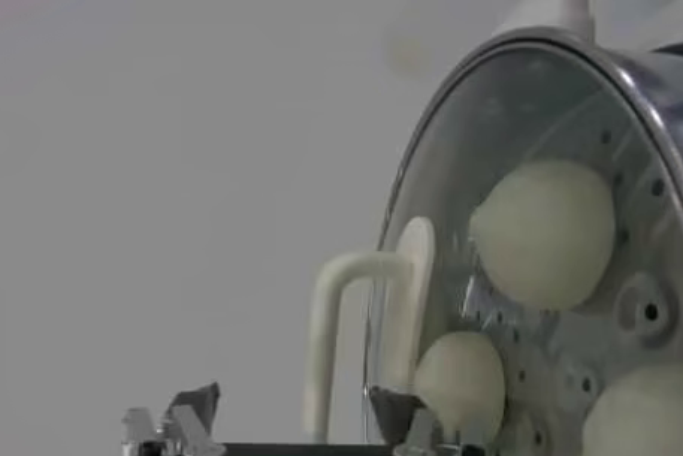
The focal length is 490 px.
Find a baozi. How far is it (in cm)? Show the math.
Pixel: (543, 232)
Endpoints: (505, 293), (589, 168)
Size in pixels = √((589 - 505)² + (293 - 168)²) = 151 px
Real size ≈ 7.4 cm
Distance = focal length × real size / size in pixels = 490 × 7.4 / 151 = 24.0 cm
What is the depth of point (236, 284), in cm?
58.0
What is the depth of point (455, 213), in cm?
32.4
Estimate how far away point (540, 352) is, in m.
0.284
